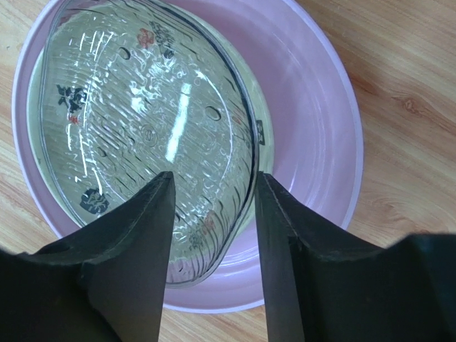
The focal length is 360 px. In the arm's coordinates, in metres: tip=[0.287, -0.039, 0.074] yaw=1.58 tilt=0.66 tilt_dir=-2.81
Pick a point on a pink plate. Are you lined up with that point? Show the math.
Pink plate: at (305, 91)
Spot straight below the gripper: (233, 152)
Gap right in the image ~ 0.035 m
Gap up in the image ~ 0.032 m
Image right, in the arm's axes = (cos(yaw), sin(yaw)) = (cos(1.58), sin(1.58)) = (-0.009, 1.000)
Image up, in the arm's axes = (-sin(yaw), cos(yaw)) = (-1.000, -0.009)
Move = gap right * image right + gap up * image up = 0.035 * (-0.009, 1.000) + 0.032 * (-1.000, -0.009) = (-0.032, 0.035) m
Target = tip + move = (0.287, -0.039) + (-0.032, 0.035) = (0.255, -0.004) m
Distance to move = sqrt((-0.032)**2 + 0.035**2) = 0.047 m
Lined up (within 0.02 m)? 0.047 >= 0.02, so no
